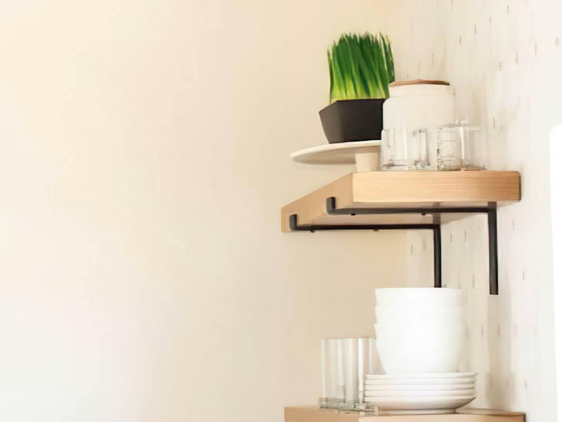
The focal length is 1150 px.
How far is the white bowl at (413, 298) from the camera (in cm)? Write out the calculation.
Edge pixels: (375, 296), (463, 296)
True span: about 16.4 cm
Span in the image = 463 - 375 = 88 px
Depth = focal length * true span / span in the image = 1150 * 16.4 / 88 = 214.3 cm
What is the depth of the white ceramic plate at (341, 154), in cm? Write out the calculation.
Edge pixels: (292, 160), (380, 154)
True span: about 18.4 cm
Span in the image = sqrt((380 - 292)^2 + (160 - 154)^2) = 88 px
Depth = focal length * true span / span in the image = 1150 * 18.4 / 88 = 240.5 cm
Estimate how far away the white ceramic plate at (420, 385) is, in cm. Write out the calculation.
Edge pixels: (365, 383), (475, 384)
True span: about 20.2 cm
Span in the image = sqrt((475 - 365)^2 + (384 - 383)^2) = 110 px
Depth = focal length * true span / span in the image = 1150 * 20.2 / 110 = 211.2 cm
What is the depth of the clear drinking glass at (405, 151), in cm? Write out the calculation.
Edge pixels: (380, 148), (429, 148)
True span: about 9.2 cm
Span in the image = 429 - 380 = 49 px
Depth = focal length * true span / span in the image = 1150 * 9.2 / 49 = 215.9 cm
